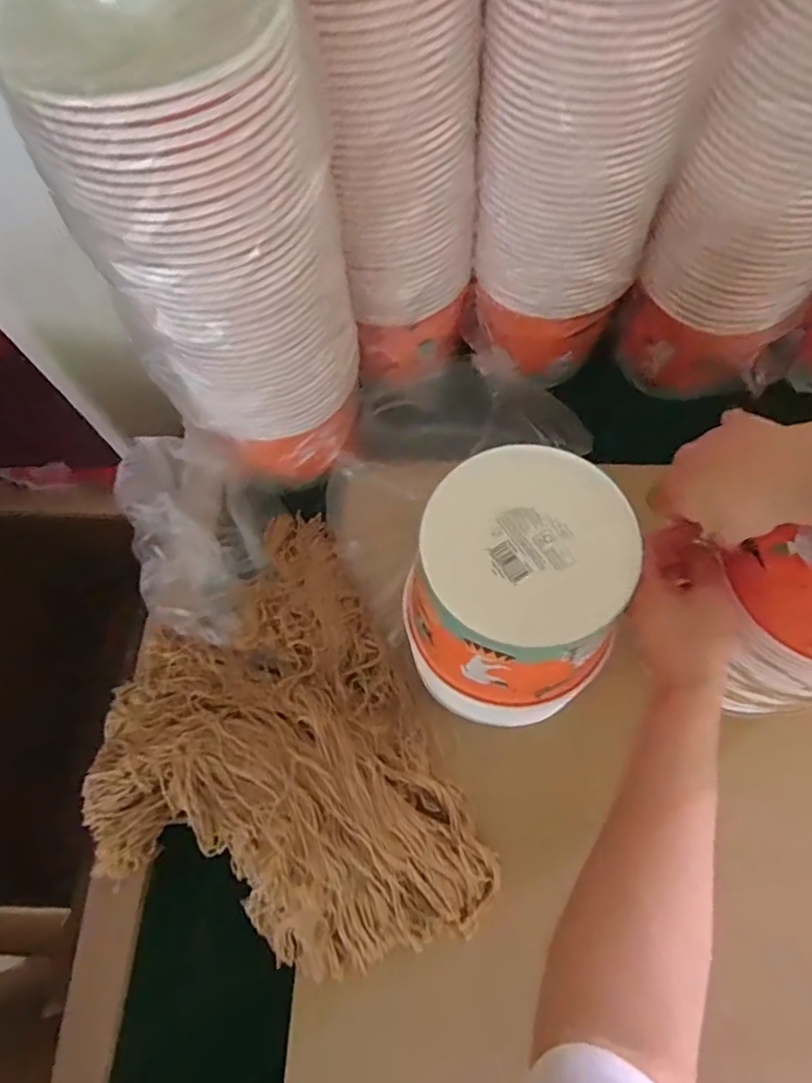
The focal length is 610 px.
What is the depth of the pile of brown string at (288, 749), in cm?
54.2
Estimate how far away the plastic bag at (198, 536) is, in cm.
61.8
